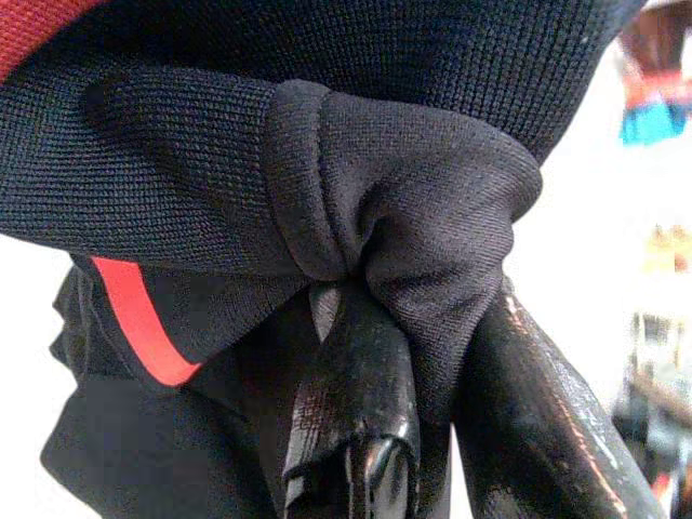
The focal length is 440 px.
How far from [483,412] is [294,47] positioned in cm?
6.5

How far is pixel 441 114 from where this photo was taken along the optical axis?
0.210 ft

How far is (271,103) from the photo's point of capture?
6.5 cm

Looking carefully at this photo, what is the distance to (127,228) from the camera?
3.01 inches

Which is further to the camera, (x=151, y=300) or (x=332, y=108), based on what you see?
(x=151, y=300)

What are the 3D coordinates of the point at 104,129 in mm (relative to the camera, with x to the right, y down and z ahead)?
(-41, -21, 74)

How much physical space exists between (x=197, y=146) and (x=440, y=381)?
0.168ft

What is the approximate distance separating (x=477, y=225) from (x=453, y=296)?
1.1cm

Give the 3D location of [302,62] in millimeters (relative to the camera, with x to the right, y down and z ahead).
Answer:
(-7, -33, 76)

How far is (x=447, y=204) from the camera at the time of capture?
0.06 m

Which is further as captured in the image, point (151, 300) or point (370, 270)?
point (151, 300)

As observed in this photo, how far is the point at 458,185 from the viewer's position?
6.2cm

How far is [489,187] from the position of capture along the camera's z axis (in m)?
0.06

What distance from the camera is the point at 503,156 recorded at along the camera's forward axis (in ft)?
0.20

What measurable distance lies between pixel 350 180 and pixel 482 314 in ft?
0.09

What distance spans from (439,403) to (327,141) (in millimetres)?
43

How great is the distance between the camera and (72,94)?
0.08m

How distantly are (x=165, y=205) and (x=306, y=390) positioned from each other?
0.04 meters

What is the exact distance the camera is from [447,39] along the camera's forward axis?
2.59 inches

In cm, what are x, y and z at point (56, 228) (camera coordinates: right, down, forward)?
(-5.2, -0.5, 7.9)
